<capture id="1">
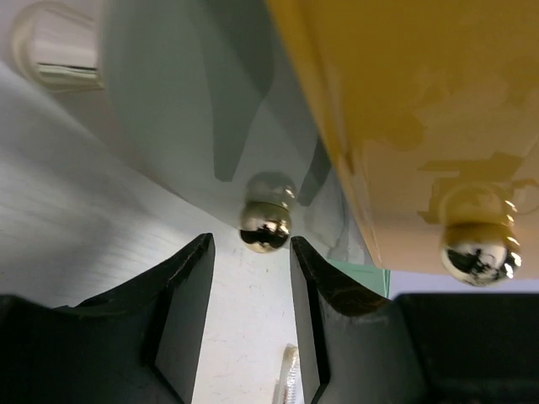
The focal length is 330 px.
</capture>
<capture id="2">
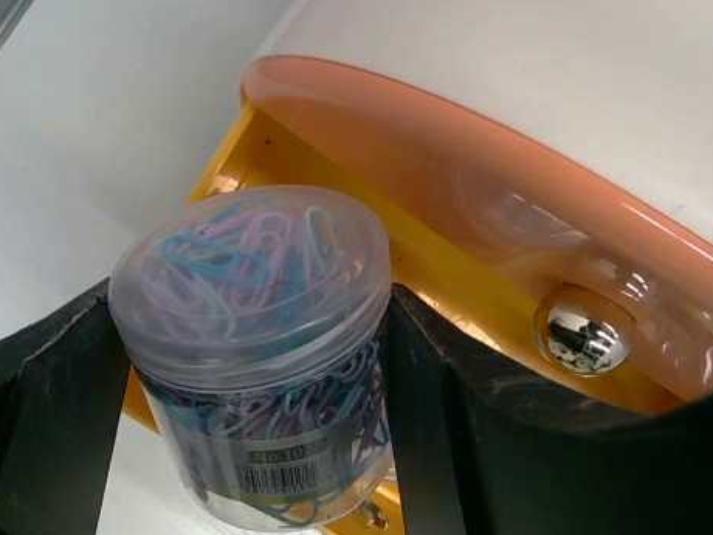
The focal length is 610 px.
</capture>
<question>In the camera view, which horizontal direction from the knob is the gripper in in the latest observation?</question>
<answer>left</answer>
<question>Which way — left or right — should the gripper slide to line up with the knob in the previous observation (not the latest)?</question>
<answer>right</answer>
